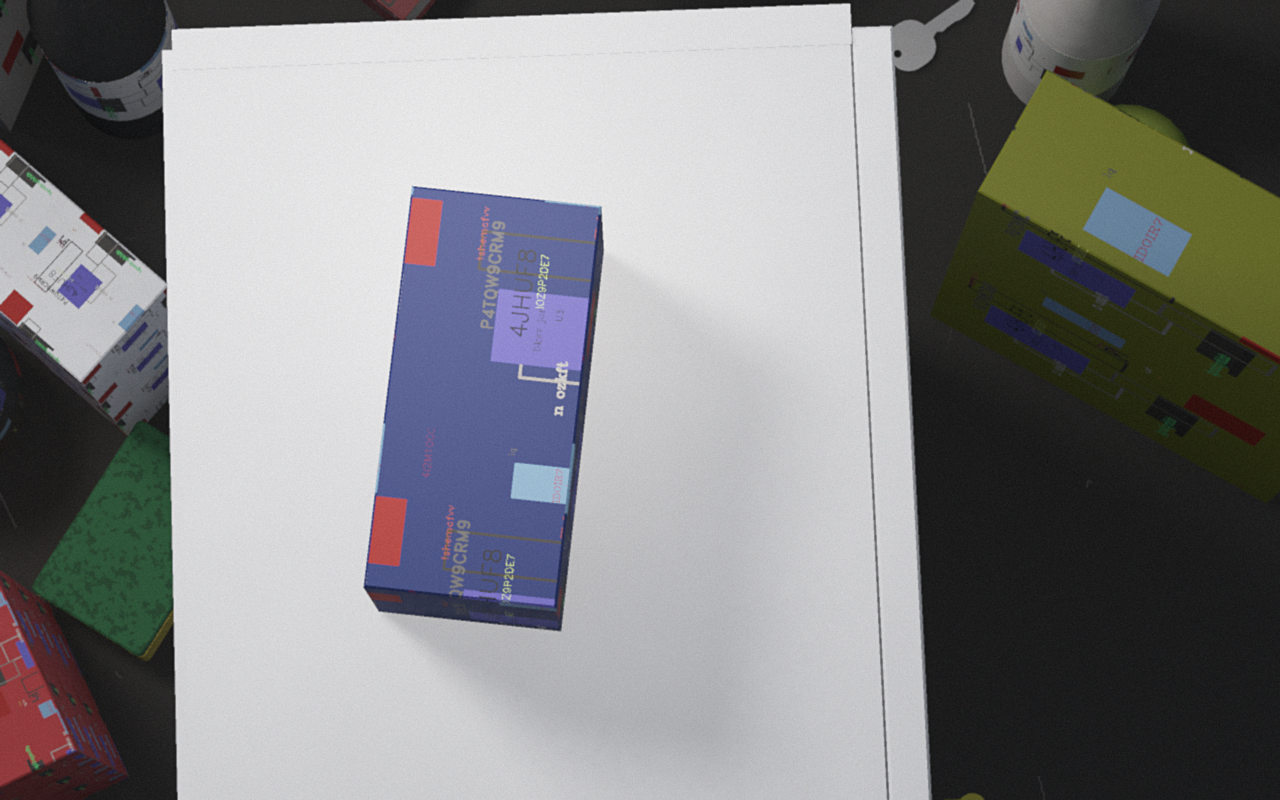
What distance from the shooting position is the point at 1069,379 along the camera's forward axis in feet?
6.111

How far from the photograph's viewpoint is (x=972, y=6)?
6.299 feet

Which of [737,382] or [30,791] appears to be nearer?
[737,382]

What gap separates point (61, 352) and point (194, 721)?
0.421m

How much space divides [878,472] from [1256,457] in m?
0.495

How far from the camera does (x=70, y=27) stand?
68.84 inches

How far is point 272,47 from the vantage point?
4.499 ft

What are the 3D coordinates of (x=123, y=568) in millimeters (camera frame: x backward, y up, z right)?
(-1851, -78, -240)

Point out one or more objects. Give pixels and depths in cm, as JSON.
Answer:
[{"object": "sponge", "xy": [121, 550], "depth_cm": 185.2}]

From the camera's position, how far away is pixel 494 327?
1.280 m

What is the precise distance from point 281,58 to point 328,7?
1.831 feet

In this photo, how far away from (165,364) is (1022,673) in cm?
42.5

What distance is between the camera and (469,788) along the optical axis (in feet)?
4.369

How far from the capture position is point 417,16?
1.922 metres

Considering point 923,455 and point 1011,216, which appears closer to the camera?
point 1011,216

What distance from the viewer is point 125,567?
6.073 feet

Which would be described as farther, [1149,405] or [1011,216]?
[1149,405]

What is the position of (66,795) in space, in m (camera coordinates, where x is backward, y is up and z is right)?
(-1.821, -0.181, -0.262)
